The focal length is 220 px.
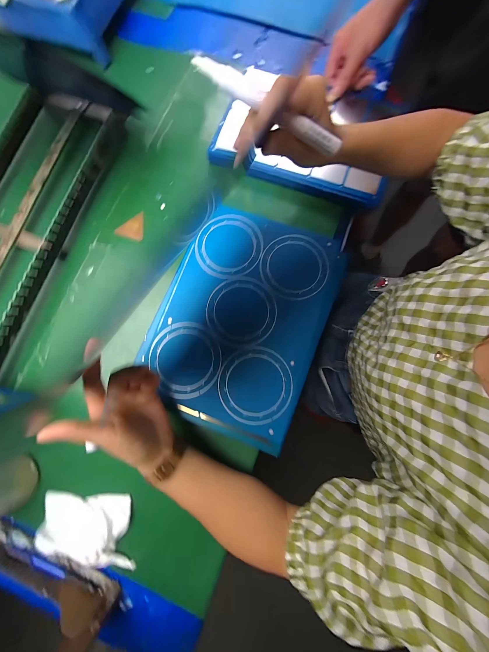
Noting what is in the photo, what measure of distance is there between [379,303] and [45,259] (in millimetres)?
525

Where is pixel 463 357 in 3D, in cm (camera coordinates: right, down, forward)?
(18.9, 2.8, 19.3)

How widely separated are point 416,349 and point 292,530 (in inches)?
9.77

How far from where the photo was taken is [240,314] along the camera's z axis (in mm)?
325

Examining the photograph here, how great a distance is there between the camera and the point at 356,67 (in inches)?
15.15

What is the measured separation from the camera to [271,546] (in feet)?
0.842

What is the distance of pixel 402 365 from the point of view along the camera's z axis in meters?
0.233

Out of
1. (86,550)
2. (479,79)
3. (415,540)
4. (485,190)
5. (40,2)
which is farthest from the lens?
(479,79)

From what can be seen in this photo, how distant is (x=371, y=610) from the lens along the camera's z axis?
17.3 cm

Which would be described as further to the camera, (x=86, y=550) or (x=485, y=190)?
(x=86, y=550)

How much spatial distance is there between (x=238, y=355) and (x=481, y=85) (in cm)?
65.1

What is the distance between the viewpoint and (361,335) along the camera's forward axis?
343 mm

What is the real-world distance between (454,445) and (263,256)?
289 millimetres

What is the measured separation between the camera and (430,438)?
19.1 centimetres

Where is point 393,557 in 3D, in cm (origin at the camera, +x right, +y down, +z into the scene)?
(11.6, 17.9, 17.3)

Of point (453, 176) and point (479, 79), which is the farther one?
point (479, 79)

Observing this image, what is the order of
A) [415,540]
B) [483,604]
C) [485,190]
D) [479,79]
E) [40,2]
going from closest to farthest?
[483,604] < [415,540] < [485,190] < [40,2] < [479,79]

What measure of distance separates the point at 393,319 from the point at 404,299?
26mm

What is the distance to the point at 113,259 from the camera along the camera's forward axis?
1.213 ft

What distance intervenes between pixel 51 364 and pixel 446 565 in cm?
46.6

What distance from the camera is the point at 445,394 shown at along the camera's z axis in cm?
19.0

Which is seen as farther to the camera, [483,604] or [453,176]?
[453,176]

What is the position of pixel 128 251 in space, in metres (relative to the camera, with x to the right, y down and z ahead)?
(-0.192, -0.124, 0.372)
